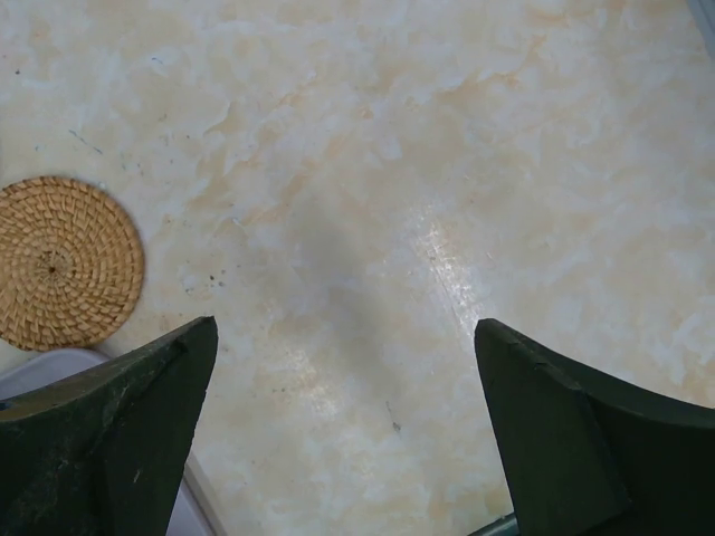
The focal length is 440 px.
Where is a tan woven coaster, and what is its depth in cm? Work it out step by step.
Pixel: (70, 246)
Edge pixels: (72, 180), (72, 345)
Apparent span = 345 - 180 = 165 px
Actual span ≈ 10.0 cm
Depth = focal length * actual span / apparent span = 440 * 10.0 / 165 = 26.7 cm
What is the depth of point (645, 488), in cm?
6.6
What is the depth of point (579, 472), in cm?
8.5
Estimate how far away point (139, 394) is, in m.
0.10
